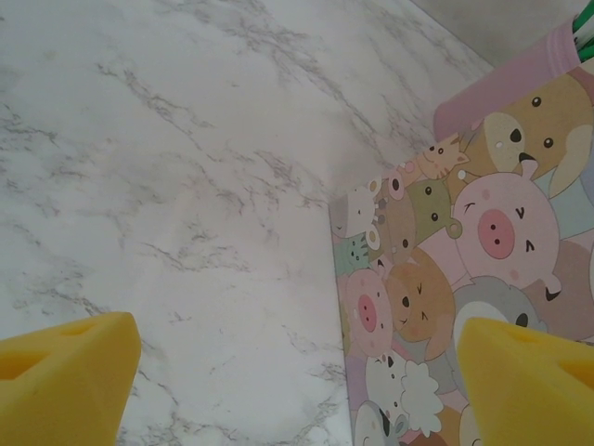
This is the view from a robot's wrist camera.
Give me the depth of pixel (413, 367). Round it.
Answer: 24 centimetres
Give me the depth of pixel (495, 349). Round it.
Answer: 8 centimetres
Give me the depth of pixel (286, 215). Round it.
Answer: 32 centimetres
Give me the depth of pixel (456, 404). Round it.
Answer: 21 centimetres
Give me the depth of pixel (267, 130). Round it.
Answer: 33 centimetres
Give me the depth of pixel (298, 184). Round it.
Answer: 33 centimetres
